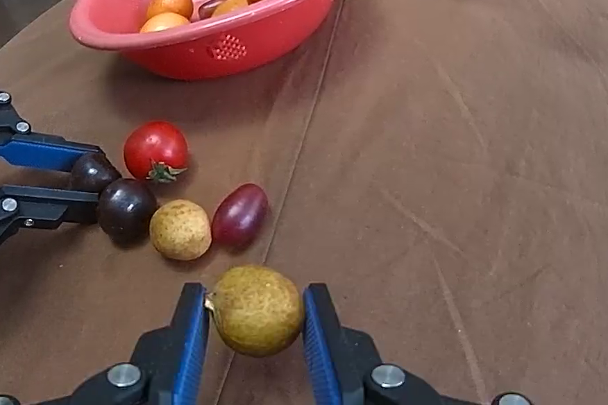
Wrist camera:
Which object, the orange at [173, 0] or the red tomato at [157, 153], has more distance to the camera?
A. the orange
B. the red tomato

A

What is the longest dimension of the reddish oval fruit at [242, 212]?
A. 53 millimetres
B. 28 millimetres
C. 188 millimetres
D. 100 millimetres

B

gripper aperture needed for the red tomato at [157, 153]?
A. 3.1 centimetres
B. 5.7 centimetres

A

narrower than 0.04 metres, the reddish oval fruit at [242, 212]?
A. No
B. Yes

B

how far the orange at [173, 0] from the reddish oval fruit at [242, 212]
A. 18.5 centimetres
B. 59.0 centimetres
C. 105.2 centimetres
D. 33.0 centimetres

A

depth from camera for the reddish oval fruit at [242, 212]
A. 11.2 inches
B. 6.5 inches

B

